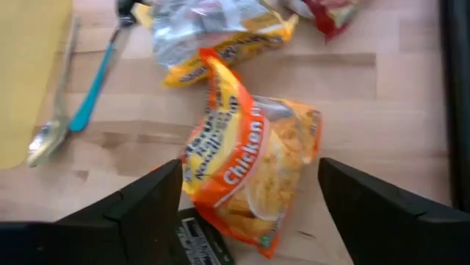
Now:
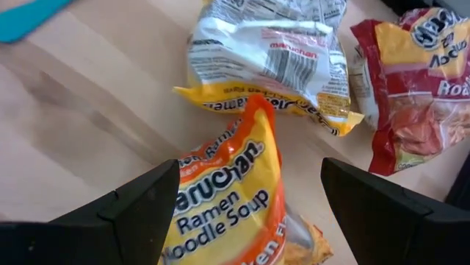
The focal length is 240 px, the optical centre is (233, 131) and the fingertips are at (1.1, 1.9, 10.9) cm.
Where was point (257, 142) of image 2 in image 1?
[216, 75]
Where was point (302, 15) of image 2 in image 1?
out of view
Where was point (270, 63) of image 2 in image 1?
[196, 27]
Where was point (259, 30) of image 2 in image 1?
[182, 17]
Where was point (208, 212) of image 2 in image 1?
[211, 134]
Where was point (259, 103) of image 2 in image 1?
[206, 54]
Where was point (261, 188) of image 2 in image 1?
[230, 97]
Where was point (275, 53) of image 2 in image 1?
[195, 20]
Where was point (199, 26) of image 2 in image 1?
[153, 41]
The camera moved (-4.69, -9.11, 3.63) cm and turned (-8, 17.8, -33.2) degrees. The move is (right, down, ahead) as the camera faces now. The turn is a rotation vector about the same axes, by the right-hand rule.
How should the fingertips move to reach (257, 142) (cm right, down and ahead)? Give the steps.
Same point in image 1: (216, 75)
Lens distortion: small
With the camera's turn undone = (216, 75) rotated by (8, -17.8, 33.2) degrees = (187, 14)
Shift in y = 14 - 142 = -128 px
Pixels from centre = 14 - 131 = -117 px
Depth = (focal length * move down - pixels from centre * move ahead) / shift = (240 * (-9.11) - (-117) * 3.63) / (-128) = (-2186.4 - (-424.71)) / (-128) = -1761.69 / (-128) = 13.8 cm
Right of the camera = (x - centre x) * depth / focal length = (257 - 233) * 13.8 / 240 = 1.4 cm
Down from the camera = (y - centre y) * depth / focal length = (142 - 131) * 13.8 / 240 = 0.6 cm
From the fingertips = (right, down, depth) - fingertips = (1.4, 0.6, 13.8) - (1.1, 1.9, 10.9) = (0.3, -1.3, 2.9) cm
Would the fingertips close on that exact spot? no
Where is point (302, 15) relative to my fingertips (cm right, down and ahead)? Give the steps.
Same point in image 1: out of view, so can't triangulate
Depth: about 14.3 cm
Right of the camera = (x - centre x) * depth / focal length = (302 - 233) * 14.3 / 240 = 4.1 cm
Down from the camera = (y - centre y) * depth / focal length = (15 - 131) * 14.3 / 240 = -6.9 cm
From the fingertips = (right, down, depth) - fingertips = (4.1, -6.9, 14.3) - (1.1, 1.9, 10.9) = (3.0, -8.8, 3.4) cm
Would the fingertips close on that exact spot? no
